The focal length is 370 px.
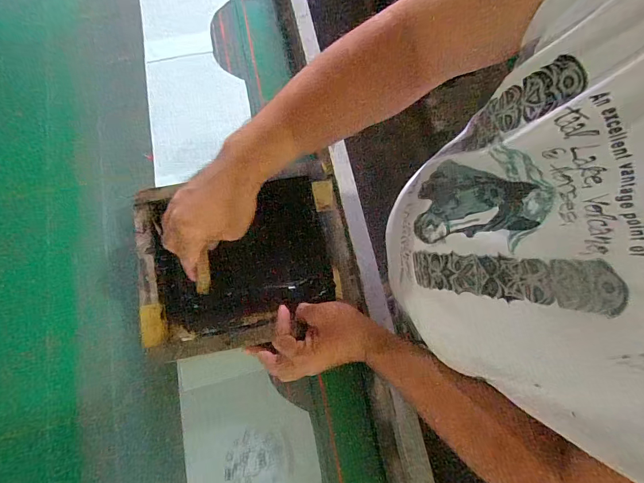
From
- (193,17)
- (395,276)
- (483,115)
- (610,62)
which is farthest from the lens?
(193,17)

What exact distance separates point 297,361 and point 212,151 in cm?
39.5

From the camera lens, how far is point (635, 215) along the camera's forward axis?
21.2 centimetres

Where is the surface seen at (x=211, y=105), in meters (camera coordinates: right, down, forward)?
(-0.194, -0.239, 0.641)

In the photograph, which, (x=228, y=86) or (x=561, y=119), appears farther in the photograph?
(x=228, y=86)

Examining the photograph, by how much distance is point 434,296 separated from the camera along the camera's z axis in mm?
379

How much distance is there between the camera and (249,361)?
20.60 inches

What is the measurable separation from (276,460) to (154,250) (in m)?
0.330

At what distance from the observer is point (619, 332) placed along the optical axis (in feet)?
0.736

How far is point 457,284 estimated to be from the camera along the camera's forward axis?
1.141ft

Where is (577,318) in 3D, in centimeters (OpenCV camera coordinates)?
(17.3, 5.2, 24.7)

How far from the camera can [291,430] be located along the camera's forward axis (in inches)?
19.57

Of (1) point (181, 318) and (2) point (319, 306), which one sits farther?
(1) point (181, 318)

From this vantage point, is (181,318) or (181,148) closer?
(181,318)

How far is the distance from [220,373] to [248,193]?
10.66 inches

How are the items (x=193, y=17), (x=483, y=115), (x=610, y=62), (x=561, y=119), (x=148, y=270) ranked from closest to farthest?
(x=610, y=62), (x=561, y=119), (x=483, y=115), (x=148, y=270), (x=193, y=17)

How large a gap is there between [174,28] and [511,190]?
66.8 cm

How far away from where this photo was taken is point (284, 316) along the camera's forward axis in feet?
1.563

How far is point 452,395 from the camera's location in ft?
1.325

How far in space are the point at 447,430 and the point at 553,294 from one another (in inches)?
8.66

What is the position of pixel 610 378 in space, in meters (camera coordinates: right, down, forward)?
(0.187, 0.089, 0.237)

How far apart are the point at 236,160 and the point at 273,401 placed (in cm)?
33.0

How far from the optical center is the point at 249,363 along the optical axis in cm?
52.2
